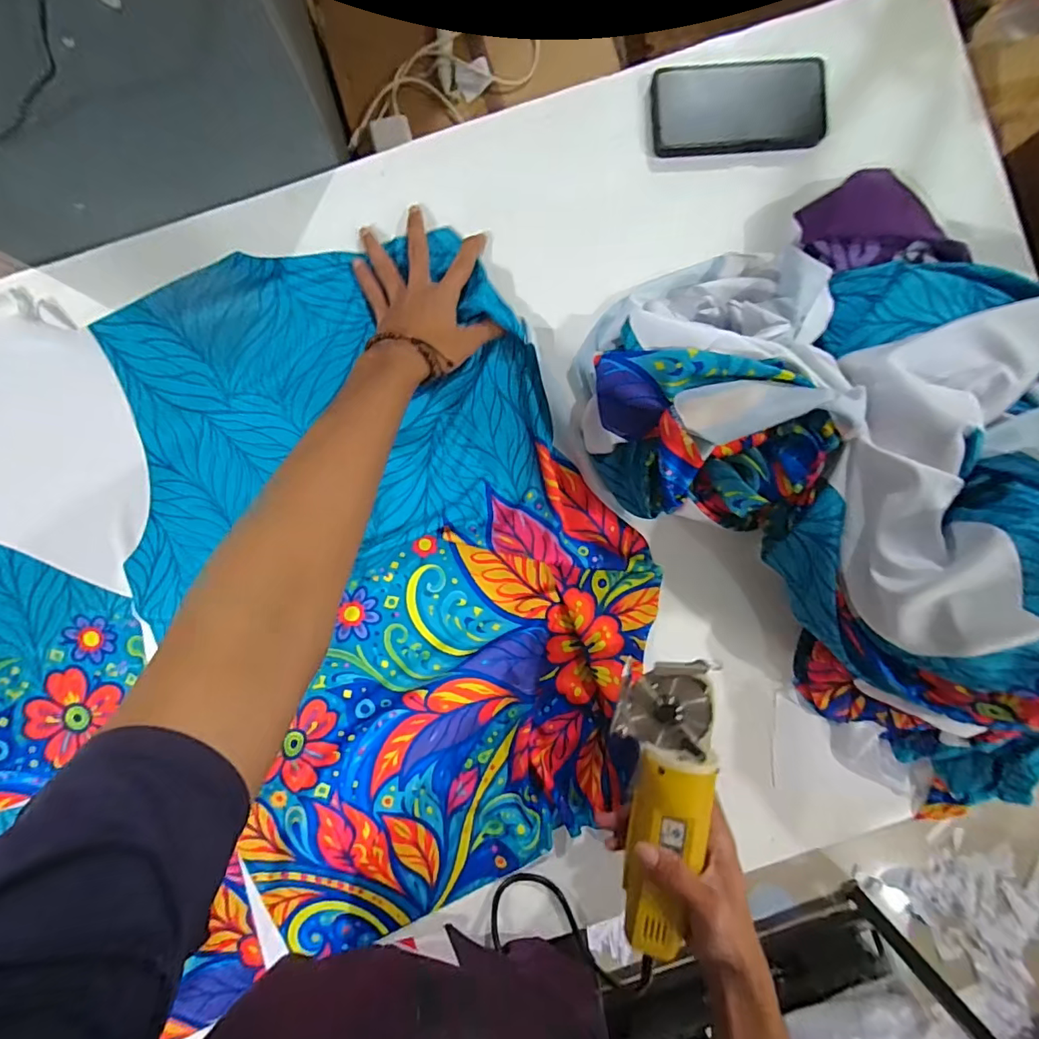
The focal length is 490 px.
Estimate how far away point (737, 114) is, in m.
0.479
